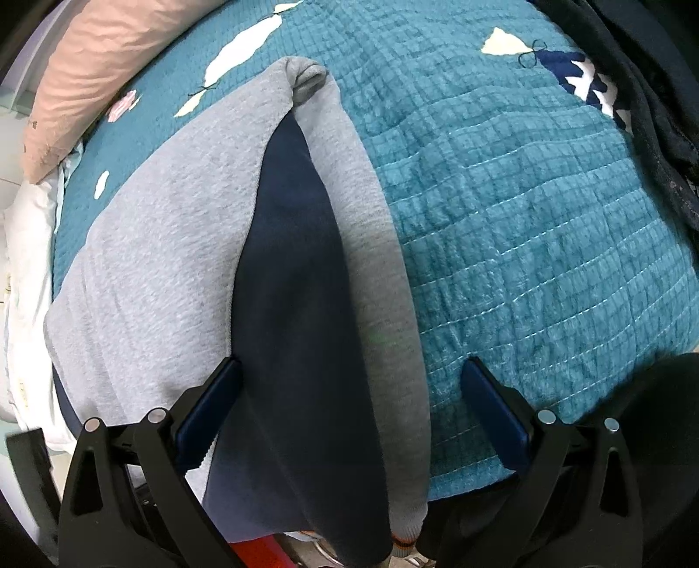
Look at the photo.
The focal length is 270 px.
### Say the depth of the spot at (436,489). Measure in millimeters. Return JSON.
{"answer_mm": 106}

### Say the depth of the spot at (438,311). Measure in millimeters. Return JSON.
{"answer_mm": 112}

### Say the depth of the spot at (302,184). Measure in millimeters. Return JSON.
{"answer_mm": 124}

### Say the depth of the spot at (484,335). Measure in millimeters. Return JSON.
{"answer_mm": 103}

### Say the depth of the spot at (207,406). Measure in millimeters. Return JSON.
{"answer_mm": 86}

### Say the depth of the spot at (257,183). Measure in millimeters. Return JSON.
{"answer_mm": 126}

